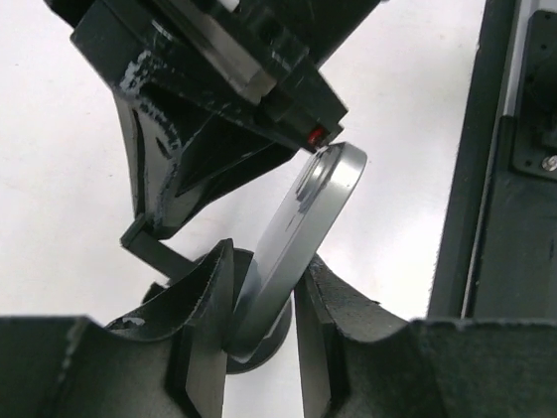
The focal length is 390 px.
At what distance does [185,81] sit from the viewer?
8.8 cm

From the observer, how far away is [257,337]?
111 millimetres

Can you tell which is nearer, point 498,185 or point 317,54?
point 317,54

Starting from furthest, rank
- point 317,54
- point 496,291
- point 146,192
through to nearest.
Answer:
point 496,291
point 146,192
point 317,54

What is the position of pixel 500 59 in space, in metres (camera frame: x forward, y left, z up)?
(0.427, -0.243, 0.164)

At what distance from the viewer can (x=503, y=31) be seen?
1.427 feet

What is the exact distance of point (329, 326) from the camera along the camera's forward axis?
7.1 centimetres

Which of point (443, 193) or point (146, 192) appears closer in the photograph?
point (146, 192)

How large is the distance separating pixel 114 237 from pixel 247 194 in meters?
0.141

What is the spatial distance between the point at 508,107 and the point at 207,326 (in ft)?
1.393

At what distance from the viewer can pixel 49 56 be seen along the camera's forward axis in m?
0.438

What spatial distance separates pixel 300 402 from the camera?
0.347 m

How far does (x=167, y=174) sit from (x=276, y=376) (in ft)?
0.892

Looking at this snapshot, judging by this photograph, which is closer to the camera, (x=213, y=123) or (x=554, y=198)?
(x=213, y=123)

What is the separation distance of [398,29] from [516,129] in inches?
6.54

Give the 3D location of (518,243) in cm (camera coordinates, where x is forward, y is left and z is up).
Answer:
(37.3, -22.8, -3.3)

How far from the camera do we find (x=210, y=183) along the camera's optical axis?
0.172 m

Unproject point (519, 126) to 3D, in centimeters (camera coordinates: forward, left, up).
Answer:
(38.9, -24.0, 8.2)

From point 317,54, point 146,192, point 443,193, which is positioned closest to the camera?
point 317,54

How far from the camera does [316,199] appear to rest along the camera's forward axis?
0.344 ft

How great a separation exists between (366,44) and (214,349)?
0.415 meters

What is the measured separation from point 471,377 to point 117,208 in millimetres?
405

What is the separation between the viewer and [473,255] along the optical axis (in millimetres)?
378
